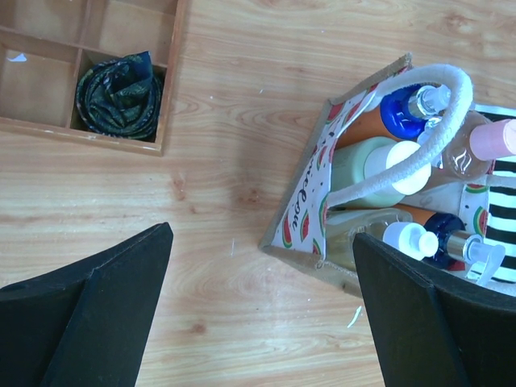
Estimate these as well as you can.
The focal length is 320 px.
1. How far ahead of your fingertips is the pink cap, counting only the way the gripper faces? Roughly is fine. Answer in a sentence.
Projected onto the approach axis, the distance from the fingertips to the pink cap comes to 0.12 m.
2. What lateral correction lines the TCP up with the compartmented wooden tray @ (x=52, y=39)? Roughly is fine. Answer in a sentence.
In the left-right direction, the compartmented wooden tray is displaced from the claw by 0.21 m to the left.
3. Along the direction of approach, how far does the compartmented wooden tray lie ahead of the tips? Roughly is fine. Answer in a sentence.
For the fingertips to be even with the compartmented wooden tray, the arm must advance 0.22 m.
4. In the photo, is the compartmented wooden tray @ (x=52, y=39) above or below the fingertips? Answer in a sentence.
The compartmented wooden tray @ (x=52, y=39) appears above the fingertips in the photo.
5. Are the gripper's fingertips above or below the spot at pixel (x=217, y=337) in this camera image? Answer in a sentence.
In the camera image, the gripper's fingertips are above the spot at pixel (x=217, y=337).
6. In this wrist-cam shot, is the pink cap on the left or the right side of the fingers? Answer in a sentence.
In this image, the pink cap sits on the gripper's right.
